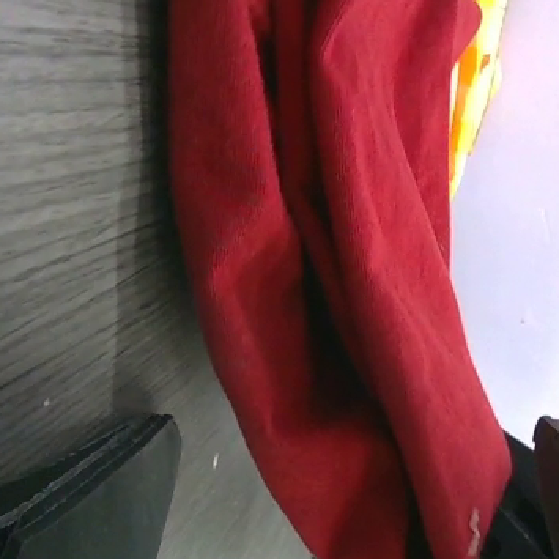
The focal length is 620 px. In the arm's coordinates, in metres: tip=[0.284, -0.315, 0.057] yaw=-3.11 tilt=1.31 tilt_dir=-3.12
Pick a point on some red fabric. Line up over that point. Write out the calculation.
Red fabric: pixel (312, 77)
Going straight down, the gripper lands at: (328, 422)
Offset right in the image ≈ 0.042 m, ignoring height (the point only appears left of the landing spot because of the viewpoint)
Offset up in the image ≈ 0.064 m
Image right, in the arm's axes = (cos(yaw), sin(yaw)) = (cos(-3.11), sin(-3.11)) = (-1.000, -0.032)
Image up, in the arm's axes = (-sin(yaw), cos(yaw)) = (0.032, -1.000)
Move = offset right × image right + offset up × image up = 0.042 × (-1.000, -0.032) + 0.064 × (0.032, -1.000) = (-0.040, -0.065) m
New position = tip + move = (0.284, -0.315) + (-0.040, -0.065) = (0.244, -0.380) m
Distance to move = √((-0.040)² + (-0.065)²) = 0.076 m
Lined up to begin with (within 0.02 m)? 0.076 ≥ 0.02, so no
